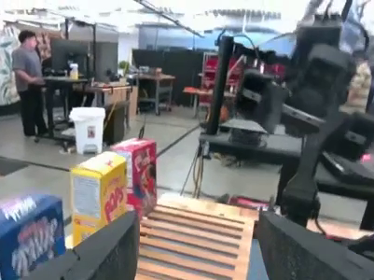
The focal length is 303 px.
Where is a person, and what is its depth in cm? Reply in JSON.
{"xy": [32, 79], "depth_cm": 413.9}
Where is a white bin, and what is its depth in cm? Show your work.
Location: (87, 128)
Edges: (75, 131), (103, 131)
Apparent span = 103 - 75 = 28 px
Physical span ≈ 38.6 cm
Distance from the camera = focal length * physical span / apparent span = 303 * 38.6 / 28 = 417.7 cm
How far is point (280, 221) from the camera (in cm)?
9.4
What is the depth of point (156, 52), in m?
6.071
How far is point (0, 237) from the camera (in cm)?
21.5
